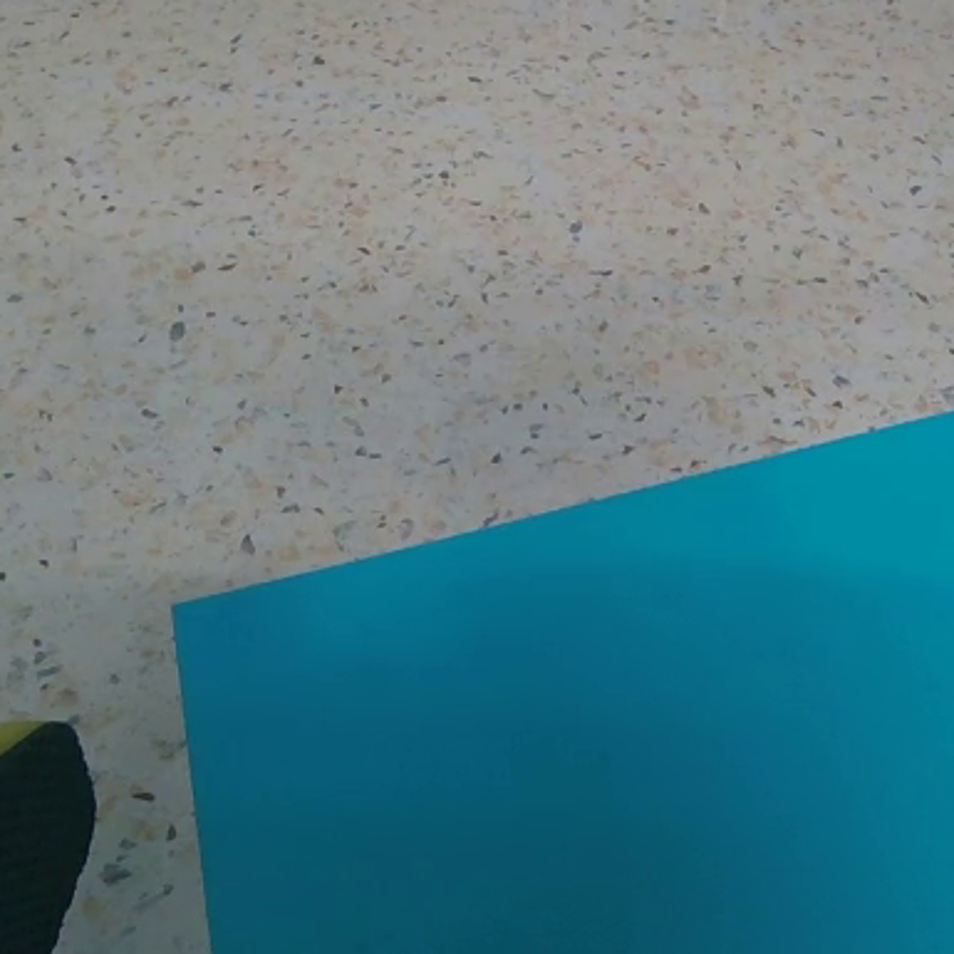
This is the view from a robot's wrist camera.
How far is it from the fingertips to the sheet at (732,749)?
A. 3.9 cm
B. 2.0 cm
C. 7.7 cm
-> C
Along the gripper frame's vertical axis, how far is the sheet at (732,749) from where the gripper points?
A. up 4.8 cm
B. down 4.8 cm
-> B
